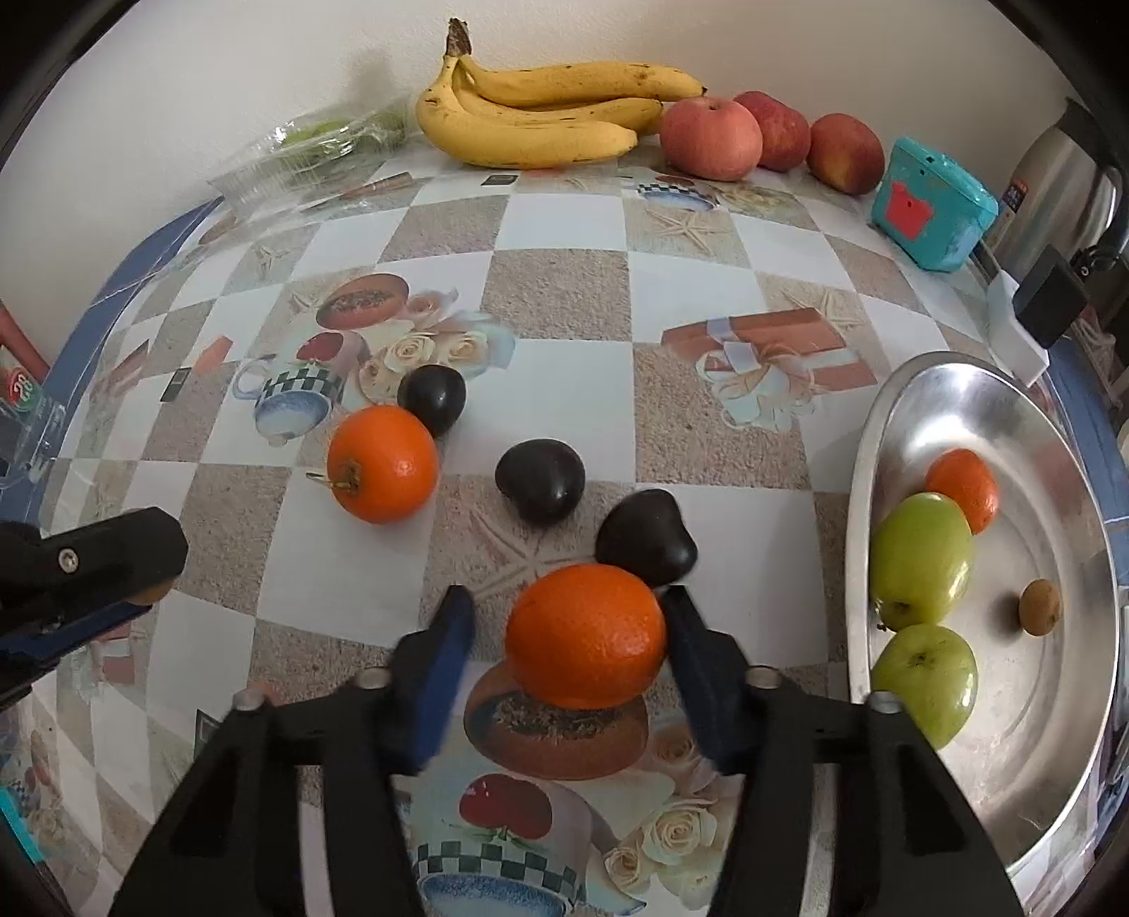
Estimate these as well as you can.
(1) Tell me which of the orange at x=586, y=632 and the steel bowl sits nearer to the lens.
Solution: The orange
(2) How much jaw opening does the orange at x=586, y=632 require (m)?
Solution: 0.037 m
